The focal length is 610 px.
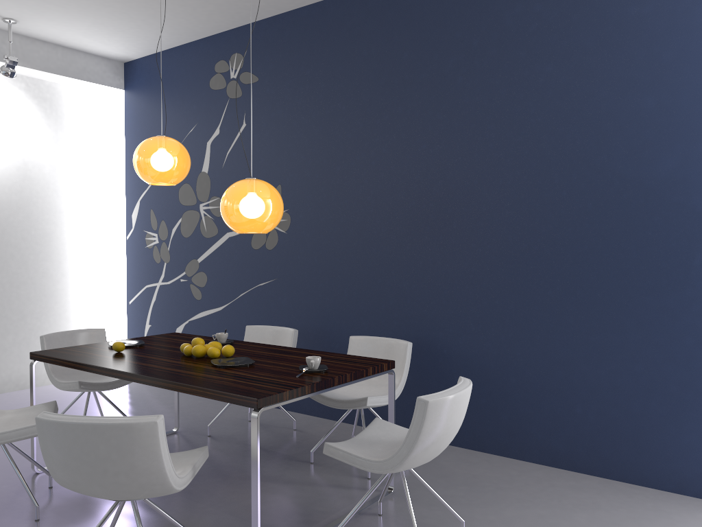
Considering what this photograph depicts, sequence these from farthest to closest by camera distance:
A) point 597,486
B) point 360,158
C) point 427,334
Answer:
point 360,158 > point 427,334 > point 597,486

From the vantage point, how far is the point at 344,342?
16.4 feet

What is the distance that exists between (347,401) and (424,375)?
0.92 metres

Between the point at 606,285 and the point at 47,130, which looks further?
the point at 47,130

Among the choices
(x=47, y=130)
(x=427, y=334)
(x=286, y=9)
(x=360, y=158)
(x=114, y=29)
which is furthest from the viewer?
(x=47, y=130)

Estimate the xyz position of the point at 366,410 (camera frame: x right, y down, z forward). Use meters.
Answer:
(0.12, 1.18, 4.88)

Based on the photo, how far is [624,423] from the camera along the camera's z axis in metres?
3.72

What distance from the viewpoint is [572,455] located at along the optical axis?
3.92 meters

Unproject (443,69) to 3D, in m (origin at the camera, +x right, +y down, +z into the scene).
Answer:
(0.67, -1.40, 4.41)

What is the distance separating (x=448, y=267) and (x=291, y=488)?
6.11 ft

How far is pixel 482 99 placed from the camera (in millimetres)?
4230

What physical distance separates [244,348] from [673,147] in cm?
289

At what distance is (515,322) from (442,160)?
1265 mm

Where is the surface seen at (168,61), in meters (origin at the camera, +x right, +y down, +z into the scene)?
(-1.89, -2.09, 6.29)

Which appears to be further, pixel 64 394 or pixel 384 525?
pixel 64 394

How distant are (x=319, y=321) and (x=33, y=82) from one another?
3972 millimetres

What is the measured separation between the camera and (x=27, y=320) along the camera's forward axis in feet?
20.5

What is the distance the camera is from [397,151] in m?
4.66

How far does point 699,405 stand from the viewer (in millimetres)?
3481

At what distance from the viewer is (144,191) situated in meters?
6.58

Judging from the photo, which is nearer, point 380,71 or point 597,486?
point 597,486

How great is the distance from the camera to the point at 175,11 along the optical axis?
5285 mm

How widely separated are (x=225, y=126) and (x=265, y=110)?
1.75ft
